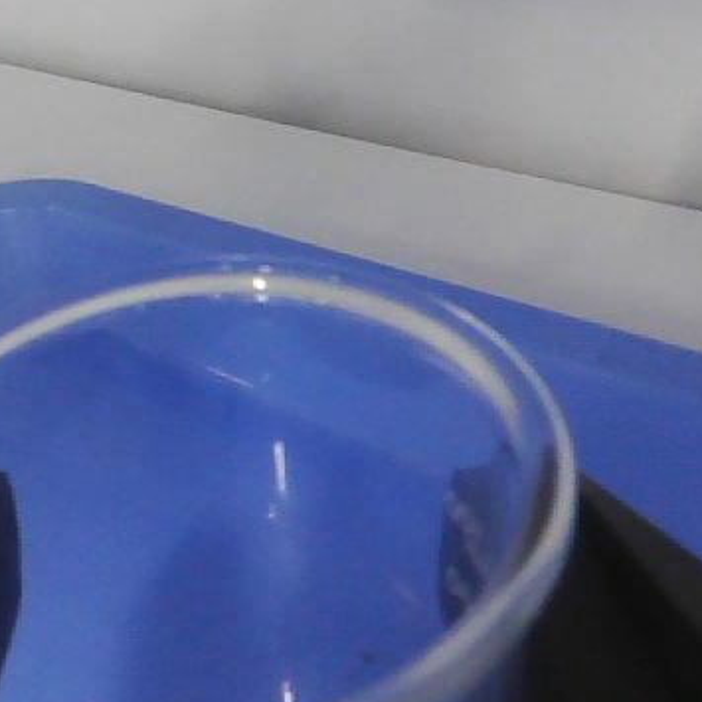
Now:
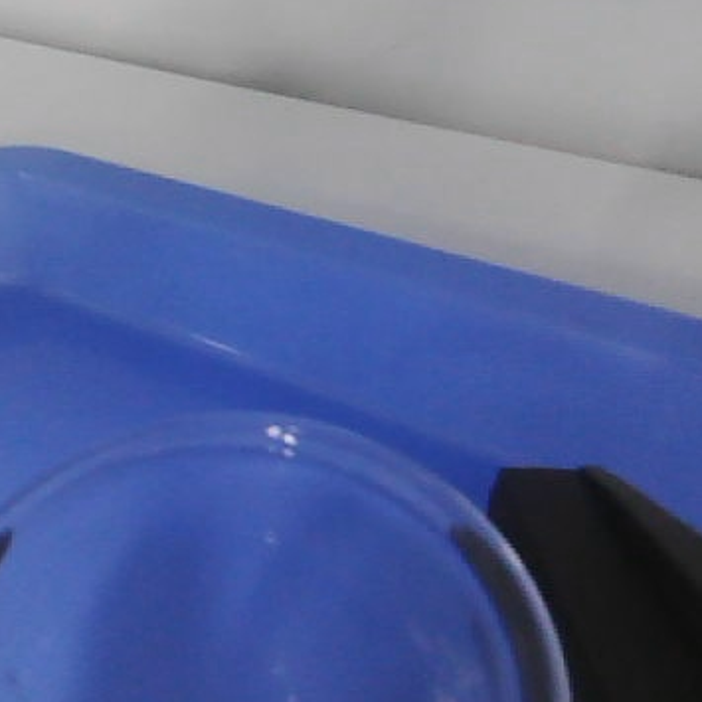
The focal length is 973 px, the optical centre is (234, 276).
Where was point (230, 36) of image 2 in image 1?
[247, 69]
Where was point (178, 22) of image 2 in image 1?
[197, 55]
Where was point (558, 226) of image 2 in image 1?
[570, 260]
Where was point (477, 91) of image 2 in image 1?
[491, 124]
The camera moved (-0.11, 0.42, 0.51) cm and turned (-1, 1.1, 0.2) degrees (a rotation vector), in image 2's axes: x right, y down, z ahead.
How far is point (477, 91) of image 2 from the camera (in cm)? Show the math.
Match in image 1: (491, 124)
Lens distortion: small
Without the rotation = (491, 124) rotated by (1, -1.1, -0.2) degrees = (471, 106)
Disparity in y = 106 − 91 = 15 px
Pixels from centre = 106 − 276 = -170 px
Depth = (focal length × move down − pixels from centre × move ahead) / disparity = (973 × 0.42 − (-170) × 0.51) / 15 = (408.66 − (-86.7)) / 15 = 495.36 / 15 = 33.0 cm
